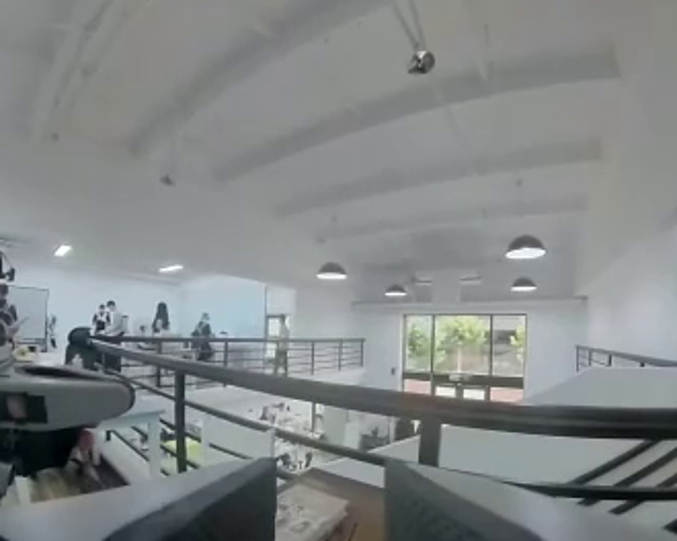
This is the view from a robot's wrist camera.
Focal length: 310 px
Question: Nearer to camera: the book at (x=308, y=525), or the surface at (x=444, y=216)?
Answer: the book at (x=308, y=525)

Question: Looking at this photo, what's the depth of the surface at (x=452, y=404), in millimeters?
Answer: 834 millimeters

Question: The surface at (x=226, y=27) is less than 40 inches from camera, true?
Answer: no

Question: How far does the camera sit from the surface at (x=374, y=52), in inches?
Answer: 112.7 inches

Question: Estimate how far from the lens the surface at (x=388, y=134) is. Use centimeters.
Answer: 414.8 centimeters

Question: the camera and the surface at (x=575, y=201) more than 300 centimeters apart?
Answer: yes

